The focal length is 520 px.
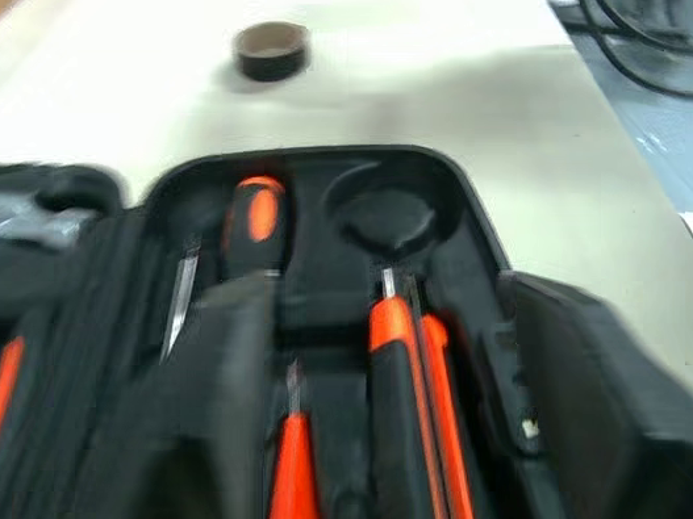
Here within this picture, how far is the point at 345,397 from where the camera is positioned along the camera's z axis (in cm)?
17.0

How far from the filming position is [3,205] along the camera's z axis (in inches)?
8.78

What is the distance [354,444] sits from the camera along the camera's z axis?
16.0cm

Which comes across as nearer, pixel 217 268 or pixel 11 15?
pixel 217 268

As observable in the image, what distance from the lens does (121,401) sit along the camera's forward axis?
163 mm

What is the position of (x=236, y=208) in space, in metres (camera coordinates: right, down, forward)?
(-0.047, -0.022, 0.226)

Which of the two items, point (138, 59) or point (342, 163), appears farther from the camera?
point (138, 59)

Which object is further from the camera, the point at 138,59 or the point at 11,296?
the point at 138,59

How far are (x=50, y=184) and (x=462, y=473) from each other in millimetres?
207

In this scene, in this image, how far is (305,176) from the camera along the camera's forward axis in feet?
0.77

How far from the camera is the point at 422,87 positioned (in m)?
0.32

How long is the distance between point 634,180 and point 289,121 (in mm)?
188

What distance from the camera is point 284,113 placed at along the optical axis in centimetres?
31.4

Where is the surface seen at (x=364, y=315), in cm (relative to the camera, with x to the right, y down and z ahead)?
(0.7, 2.1, 19.2)

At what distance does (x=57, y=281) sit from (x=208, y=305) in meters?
0.15

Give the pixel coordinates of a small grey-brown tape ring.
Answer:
[272, 50]

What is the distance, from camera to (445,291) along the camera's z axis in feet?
0.64

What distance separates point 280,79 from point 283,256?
0.17m
